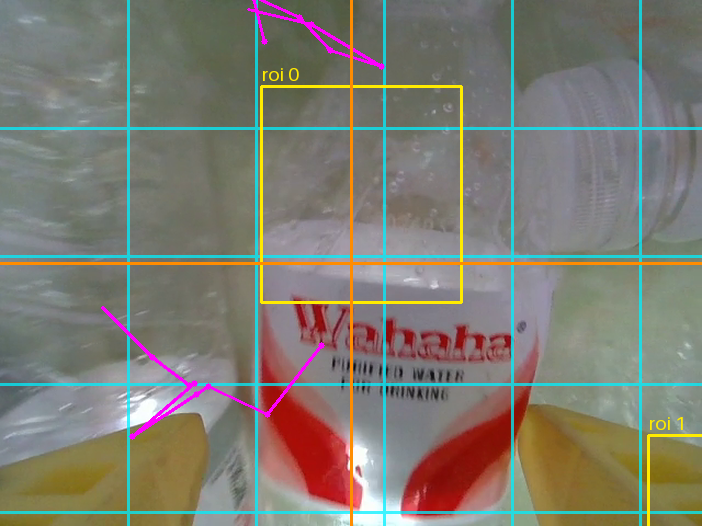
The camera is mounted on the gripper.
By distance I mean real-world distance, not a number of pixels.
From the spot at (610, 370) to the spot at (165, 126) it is 15.9 centimetres.
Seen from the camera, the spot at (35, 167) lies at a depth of 13.3 centimetres.
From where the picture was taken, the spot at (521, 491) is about 14.9 centimetres away.
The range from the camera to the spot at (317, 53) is 11.9 centimetres.
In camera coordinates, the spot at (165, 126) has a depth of 12.7 centimetres.
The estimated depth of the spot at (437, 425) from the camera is 7.9 centimetres.
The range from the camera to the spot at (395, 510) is 8.1 centimetres.
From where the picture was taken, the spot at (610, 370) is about 13.6 centimetres away.
